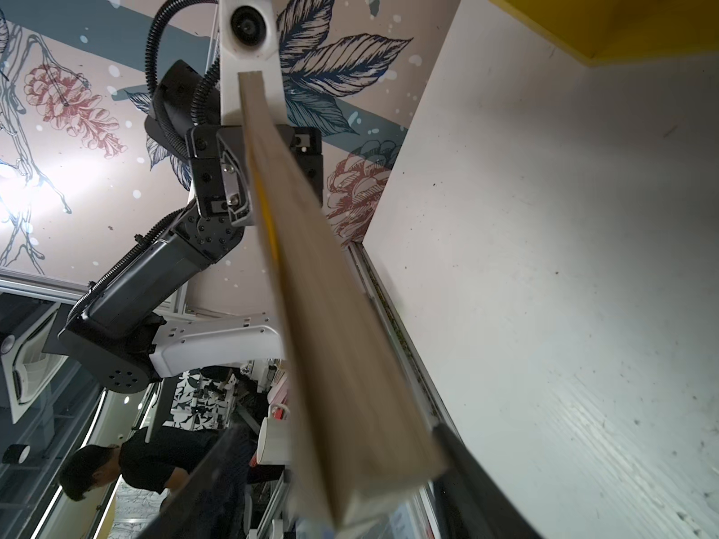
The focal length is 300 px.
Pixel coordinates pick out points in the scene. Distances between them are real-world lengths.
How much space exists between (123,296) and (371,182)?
20.70 inches

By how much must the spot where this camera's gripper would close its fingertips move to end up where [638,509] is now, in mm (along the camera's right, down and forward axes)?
(168, 81, 95)

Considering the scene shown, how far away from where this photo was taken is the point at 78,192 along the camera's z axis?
0.581m

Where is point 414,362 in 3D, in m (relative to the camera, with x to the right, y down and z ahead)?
(0.071, 0.116, 0.412)

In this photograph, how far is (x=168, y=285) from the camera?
33.4 cm

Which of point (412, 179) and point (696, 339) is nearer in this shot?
point (696, 339)

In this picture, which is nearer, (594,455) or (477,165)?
(594,455)

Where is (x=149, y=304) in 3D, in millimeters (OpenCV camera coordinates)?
(-250, 39, 343)

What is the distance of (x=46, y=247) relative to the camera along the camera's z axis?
0.612 metres

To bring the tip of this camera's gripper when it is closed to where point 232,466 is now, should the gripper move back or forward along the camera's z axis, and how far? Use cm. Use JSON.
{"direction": "back", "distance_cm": 1.8}

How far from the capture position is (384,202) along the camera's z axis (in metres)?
0.623

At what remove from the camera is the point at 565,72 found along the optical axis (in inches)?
11.84

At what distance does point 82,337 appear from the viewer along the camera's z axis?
0.329 meters

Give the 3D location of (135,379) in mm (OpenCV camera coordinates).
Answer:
(-288, 132, 372)

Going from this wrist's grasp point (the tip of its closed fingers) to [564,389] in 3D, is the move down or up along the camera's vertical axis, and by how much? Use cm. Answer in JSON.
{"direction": "down", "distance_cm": 3.5}

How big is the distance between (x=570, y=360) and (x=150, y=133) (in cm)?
40.2

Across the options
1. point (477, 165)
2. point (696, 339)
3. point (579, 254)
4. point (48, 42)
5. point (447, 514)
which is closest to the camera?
point (447, 514)

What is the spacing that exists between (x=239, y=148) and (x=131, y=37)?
1.760ft

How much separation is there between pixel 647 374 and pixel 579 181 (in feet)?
0.474

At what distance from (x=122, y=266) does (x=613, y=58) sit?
511mm

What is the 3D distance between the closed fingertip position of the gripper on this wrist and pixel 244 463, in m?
0.028

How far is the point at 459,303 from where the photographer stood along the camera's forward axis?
0.360 meters

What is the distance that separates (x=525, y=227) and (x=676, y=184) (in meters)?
0.105

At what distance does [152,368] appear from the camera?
0.389 metres

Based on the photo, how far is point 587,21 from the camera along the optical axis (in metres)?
0.253

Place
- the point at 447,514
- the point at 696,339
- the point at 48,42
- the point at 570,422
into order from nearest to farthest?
1. the point at 447,514
2. the point at 696,339
3. the point at 570,422
4. the point at 48,42

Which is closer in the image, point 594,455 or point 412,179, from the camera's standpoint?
point 594,455
